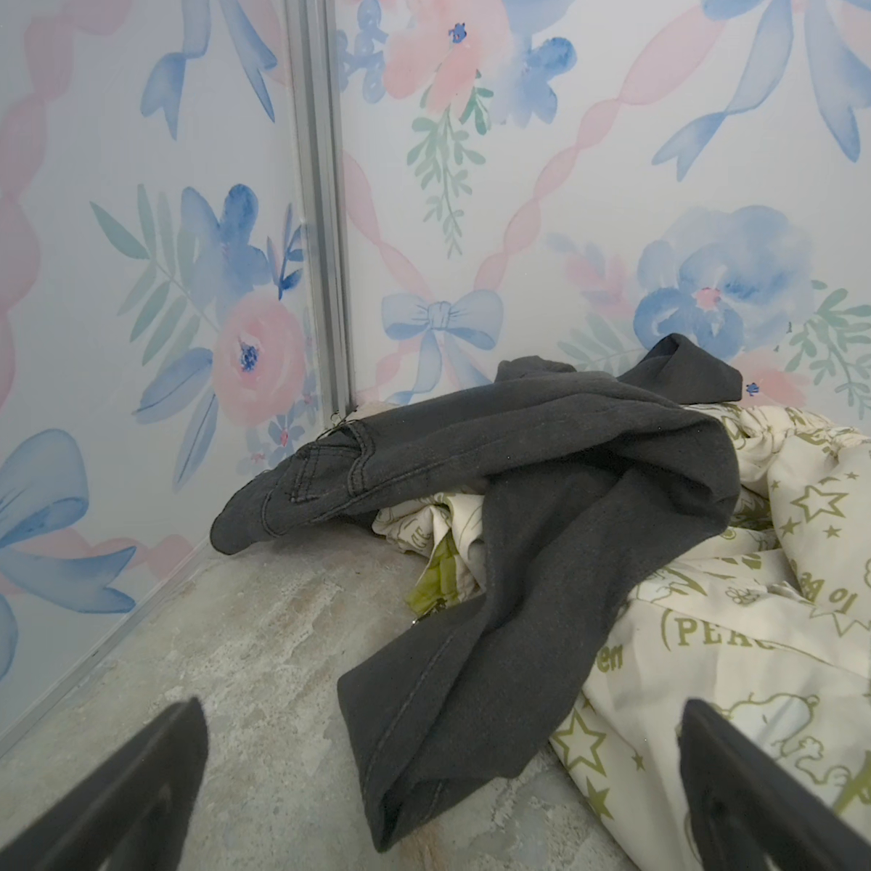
Input: quick check: the cloth at (x=611, y=476) left or right of the tool tip
Output: Right.
Input: Along the approach axis only, how far from the fingertips to the cloth at (x=611, y=476)?
Output: Approx. 0.180 meters.
